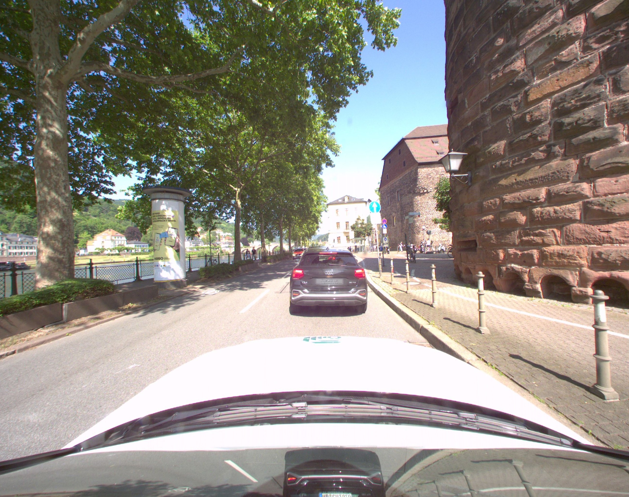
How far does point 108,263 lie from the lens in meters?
11.0

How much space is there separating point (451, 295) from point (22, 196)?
736 inches

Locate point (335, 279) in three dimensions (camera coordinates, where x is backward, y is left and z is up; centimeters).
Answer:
(-520, -36, -71)

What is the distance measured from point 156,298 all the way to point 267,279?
4748mm

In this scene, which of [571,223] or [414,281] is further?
[414,281]

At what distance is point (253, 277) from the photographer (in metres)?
13.3

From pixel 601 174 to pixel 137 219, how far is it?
2508cm

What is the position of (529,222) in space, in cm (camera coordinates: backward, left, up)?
(-515, -461, 54)

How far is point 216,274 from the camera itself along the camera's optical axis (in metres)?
12.9

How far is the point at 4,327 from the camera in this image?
4328 mm

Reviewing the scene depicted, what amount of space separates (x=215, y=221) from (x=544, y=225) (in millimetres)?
23361

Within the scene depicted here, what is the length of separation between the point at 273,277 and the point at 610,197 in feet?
37.3

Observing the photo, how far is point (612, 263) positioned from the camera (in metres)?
4.17

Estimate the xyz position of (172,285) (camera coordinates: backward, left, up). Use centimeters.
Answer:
(-999, 623, -163)

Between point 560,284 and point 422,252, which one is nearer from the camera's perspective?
point 560,284

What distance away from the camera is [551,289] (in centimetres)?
520

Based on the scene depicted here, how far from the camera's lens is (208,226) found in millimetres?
24247

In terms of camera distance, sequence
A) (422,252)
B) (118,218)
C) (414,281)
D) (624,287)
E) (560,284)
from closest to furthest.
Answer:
1. (624,287)
2. (560,284)
3. (414,281)
4. (118,218)
5. (422,252)

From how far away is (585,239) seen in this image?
4.44 meters

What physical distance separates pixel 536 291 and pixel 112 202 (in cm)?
1846

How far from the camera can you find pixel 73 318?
550cm

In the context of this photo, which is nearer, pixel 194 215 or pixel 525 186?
pixel 525 186

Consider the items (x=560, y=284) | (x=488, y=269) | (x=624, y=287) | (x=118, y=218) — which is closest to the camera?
(x=624, y=287)
